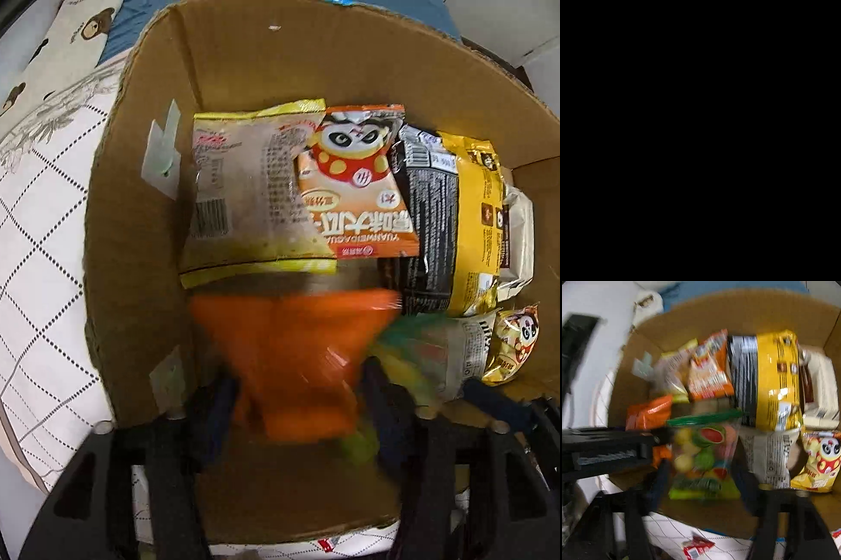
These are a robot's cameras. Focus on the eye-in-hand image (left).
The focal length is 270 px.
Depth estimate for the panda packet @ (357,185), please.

0.146 meters.

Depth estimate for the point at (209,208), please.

0.125 meters.

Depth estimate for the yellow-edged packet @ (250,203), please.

0.123 meters.

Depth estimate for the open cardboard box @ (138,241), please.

0.099 meters.

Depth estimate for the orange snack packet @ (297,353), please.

0.086 meters.

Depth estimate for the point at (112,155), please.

0.071 meters.

